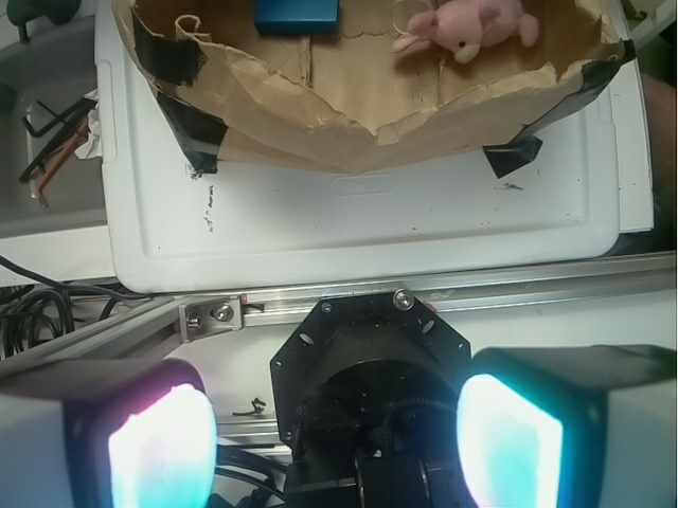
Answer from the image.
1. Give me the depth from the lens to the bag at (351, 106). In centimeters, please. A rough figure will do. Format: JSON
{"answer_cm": 25}
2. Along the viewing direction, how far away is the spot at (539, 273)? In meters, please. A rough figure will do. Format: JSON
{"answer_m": 0.26}
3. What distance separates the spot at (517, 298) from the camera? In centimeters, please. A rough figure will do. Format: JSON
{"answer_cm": 26}
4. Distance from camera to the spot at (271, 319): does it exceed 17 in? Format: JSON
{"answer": false}
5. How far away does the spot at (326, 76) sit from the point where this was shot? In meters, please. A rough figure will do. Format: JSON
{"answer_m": 0.25}
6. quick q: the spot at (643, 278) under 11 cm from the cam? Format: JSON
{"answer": false}
